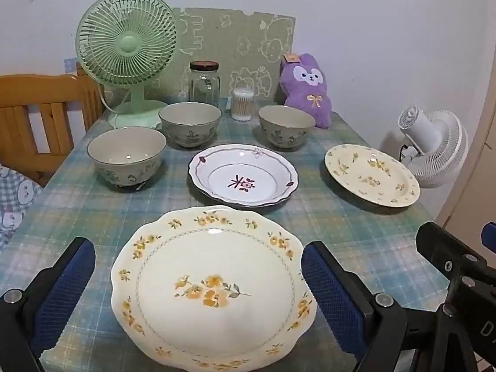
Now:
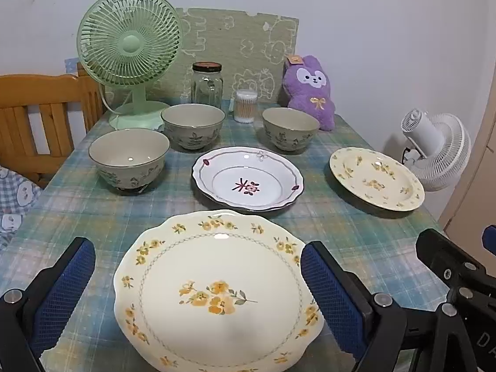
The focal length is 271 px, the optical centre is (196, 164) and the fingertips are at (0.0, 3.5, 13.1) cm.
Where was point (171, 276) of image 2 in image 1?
[167, 270]
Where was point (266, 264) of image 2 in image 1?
[259, 258]
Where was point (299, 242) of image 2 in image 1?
[293, 237]
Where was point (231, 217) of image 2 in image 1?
[226, 212]
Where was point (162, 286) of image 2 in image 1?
[158, 279]
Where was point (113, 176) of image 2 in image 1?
[111, 174]
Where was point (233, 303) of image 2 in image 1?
[227, 296]
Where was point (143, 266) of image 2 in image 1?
[140, 260]
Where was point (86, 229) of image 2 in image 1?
[85, 226]
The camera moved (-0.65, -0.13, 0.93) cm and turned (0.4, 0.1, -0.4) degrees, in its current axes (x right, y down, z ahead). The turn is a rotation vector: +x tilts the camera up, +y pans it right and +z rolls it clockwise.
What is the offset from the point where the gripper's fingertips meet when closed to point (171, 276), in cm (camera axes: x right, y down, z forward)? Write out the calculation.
Match in image 1: (167, 270)
Lens distortion: small
Corrected for the turn = (167, 270) rotated by (-0.4, -0.1, 0.4) degrees = (166, 272)
Shift in x = 166 − 171 = -5 px, too small to triangulate
Estimated depth ≈ 27.4 cm
Right of the camera ≈ -2.7 cm
Down from the camera ≈ 12.1 cm
Offset = (right, down, depth) − fingertips = (-2.7, 12.1, 27.4) − (0.0, 3.5, 13.1) = (-2.7, 8.6, 14.3) cm
If I closed now, would that point be between the fingertips? no
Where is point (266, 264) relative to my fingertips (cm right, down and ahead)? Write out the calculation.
Match in image 1: (259, 258)
Lens distortion: small
Corrected for the turn = (259, 258) rotated by (-0.4, -0.1, 0.4) degrees = (258, 261)
Shift in x = 258 − 266 = -8 px, too small to triangulate
Estimated depth ≈ 28.8 cm
Right of the camera ≈ 8.0 cm
Down from the camera ≈ 11.5 cm
Offset = (right, down, depth) − fingertips = (8.0, 11.5, 28.8) − (0.0, 3.5, 13.1) = (8.0, 8.0, 15.7) cm
If I closed now, would that point be between the fingertips? no
